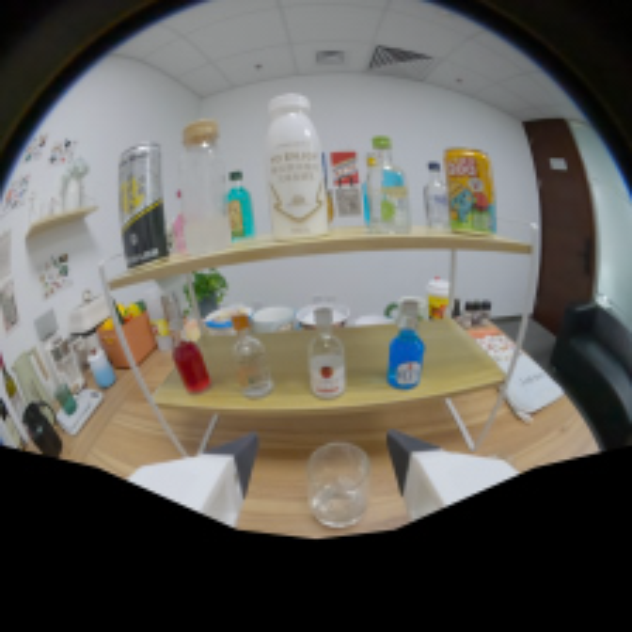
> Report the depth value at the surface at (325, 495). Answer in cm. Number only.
18.3
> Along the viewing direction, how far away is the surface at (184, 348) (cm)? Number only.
26.5
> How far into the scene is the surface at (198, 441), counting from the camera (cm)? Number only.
38.9
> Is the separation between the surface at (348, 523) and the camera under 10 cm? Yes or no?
No.
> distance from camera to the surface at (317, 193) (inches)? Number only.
7.5
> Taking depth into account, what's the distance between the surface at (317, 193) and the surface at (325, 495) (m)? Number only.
0.269
